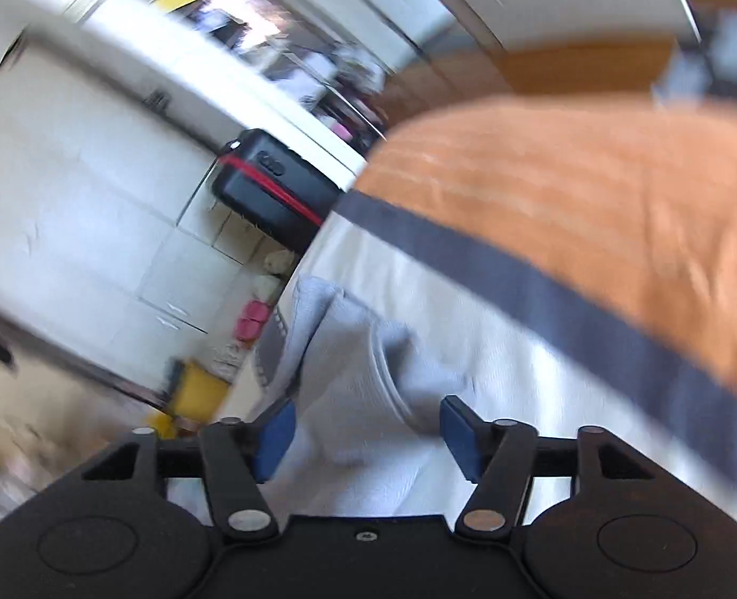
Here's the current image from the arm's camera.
**From the camera, how far is the spot at (370, 27) (m)? Leave out the unit.**
1.97

**Find the depth of the spot at (102, 292). Answer in m. Leave out the unit.**
1.44

**How much distance separates the camera from the spot at (136, 295) (m)? Leave out the unit.**
1.53

